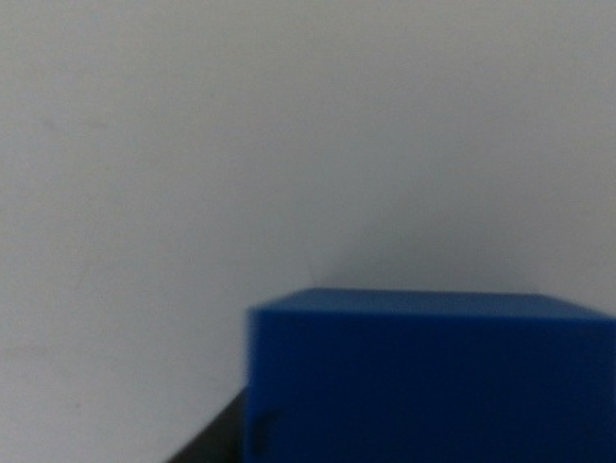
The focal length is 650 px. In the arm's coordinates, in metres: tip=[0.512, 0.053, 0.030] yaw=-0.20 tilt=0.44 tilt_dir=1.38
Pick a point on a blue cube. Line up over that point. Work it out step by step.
Blue cube: at (434, 397)
Going straight down, the gripper lands at: (415, 440)
Gap right in the image ≈ 0.001 m
Gap up in the image ≈ 0.011 m
Image right, in the arm's axes = (cos(yaw), sin(yaw)) = (cos(-0.20), sin(-0.20)) = (0.980, -0.199)
Image up, in the arm's axes = (-sin(yaw), cos(yaw)) = (0.199, 0.980)
Move = gap right · image right + gap up · image up = 0.001 · (0.980, -0.199) + 0.011 · (0.199, 0.980) = (0.003, 0.011) m
Target = tip + move = (0.512, 0.053) + (0.003, 0.011) = (0.515, 0.064) m
Length of the move = √(0.003² + 0.011²) = 0.011 m
Lined up to begin with (within 0.02 m)? 0.011 < 0.02, so yes
